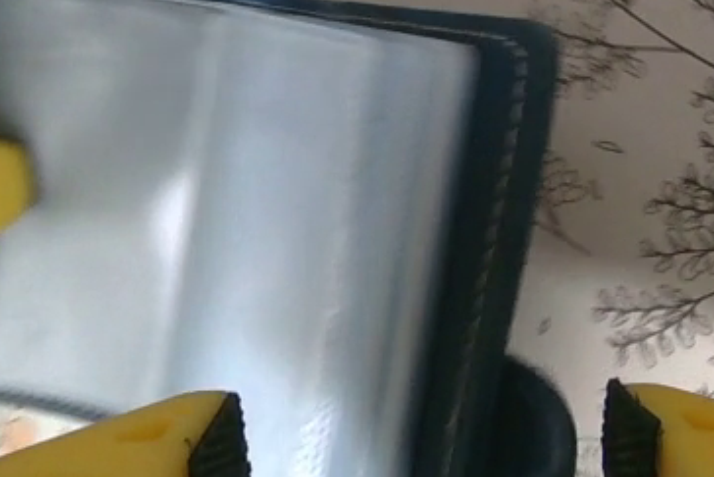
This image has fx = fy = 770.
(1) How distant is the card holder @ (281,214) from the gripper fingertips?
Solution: 2.5 inches
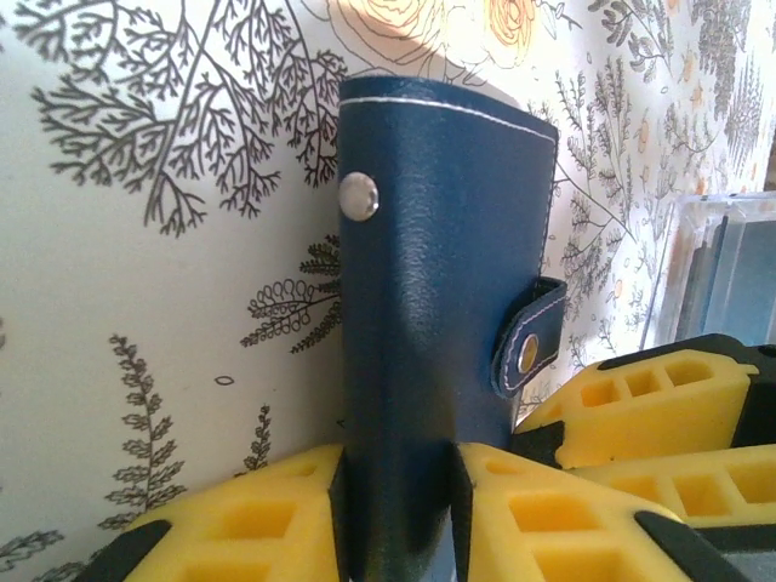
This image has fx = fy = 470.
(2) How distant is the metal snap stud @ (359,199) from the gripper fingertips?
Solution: 2.1 inches
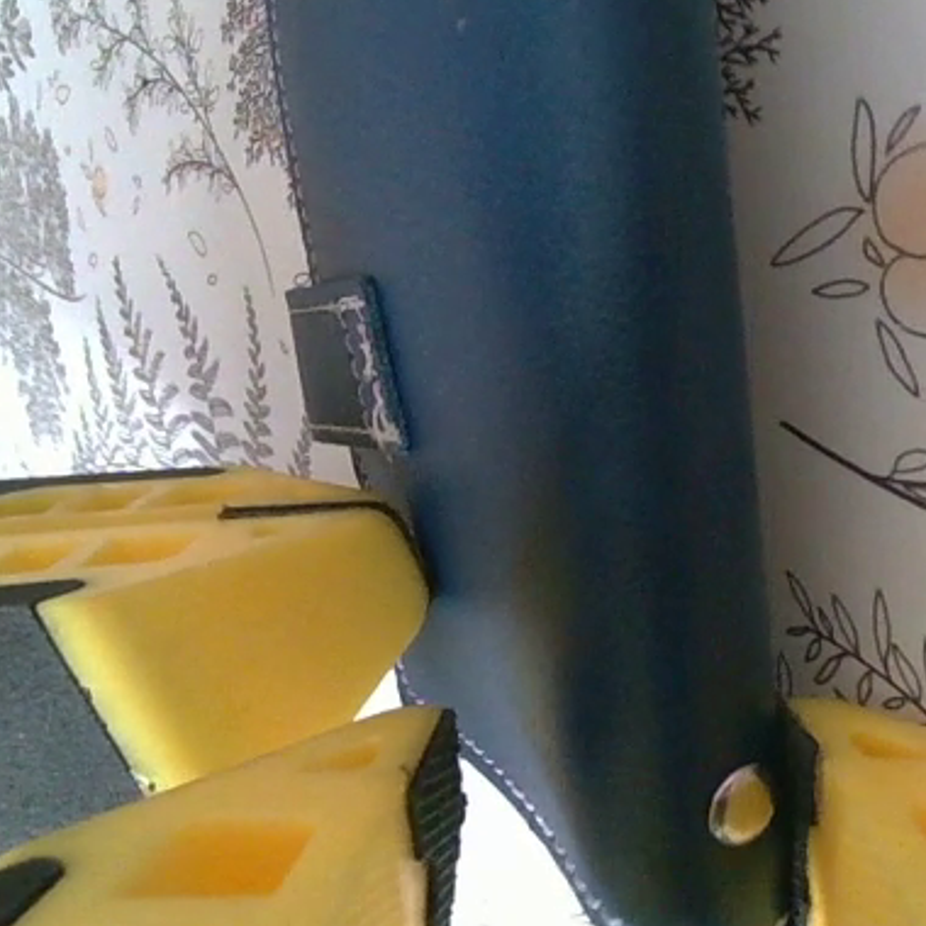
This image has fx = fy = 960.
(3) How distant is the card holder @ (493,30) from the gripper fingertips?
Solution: 2.7 inches
